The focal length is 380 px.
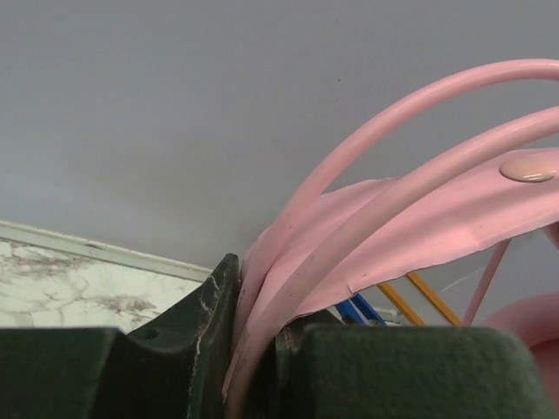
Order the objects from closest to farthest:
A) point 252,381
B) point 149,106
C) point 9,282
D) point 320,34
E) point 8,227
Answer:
1. point 252,381
2. point 320,34
3. point 149,106
4. point 9,282
5. point 8,227

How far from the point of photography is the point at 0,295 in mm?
572

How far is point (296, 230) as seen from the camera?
0.342ft

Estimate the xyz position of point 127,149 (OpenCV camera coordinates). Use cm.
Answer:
(-22.5, -8.8, 55.4)

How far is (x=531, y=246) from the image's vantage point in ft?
2.727

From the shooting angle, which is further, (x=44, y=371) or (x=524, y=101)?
(x=524, y=101)

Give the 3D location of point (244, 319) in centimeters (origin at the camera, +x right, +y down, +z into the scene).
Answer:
(-0.9, 2.8, 9.6)

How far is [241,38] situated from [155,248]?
45.6cm

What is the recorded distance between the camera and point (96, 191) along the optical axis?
0.614 m

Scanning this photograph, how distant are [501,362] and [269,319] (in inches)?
2.18

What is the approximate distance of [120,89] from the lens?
480 mm

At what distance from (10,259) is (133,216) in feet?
0.677

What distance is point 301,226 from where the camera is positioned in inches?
4.13

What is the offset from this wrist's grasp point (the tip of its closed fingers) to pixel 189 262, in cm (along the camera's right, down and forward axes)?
(-18.1, 9.0, 64.1)

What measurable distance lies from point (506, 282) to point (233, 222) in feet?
2.104

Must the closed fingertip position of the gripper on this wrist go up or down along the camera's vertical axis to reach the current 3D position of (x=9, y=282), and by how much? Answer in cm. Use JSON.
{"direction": "down", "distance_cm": 9.6}

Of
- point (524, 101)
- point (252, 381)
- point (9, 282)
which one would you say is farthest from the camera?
point (9, 282)

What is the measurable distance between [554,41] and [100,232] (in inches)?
29.73

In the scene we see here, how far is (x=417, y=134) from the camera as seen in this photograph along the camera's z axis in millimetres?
578

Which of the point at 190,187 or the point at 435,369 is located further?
the point at 190,187

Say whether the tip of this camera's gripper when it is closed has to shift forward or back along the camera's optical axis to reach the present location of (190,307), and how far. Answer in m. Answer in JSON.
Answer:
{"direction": "back", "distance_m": 0.058}

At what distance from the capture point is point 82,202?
63.1 centimetres

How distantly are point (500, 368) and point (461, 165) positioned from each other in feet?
0.182

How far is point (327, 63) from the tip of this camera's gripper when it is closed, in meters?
0.392

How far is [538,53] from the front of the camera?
48.7 centimetres

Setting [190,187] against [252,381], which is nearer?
[252,381]

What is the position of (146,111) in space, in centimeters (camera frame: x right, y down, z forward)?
(-18.0, -13.2, 50.7)
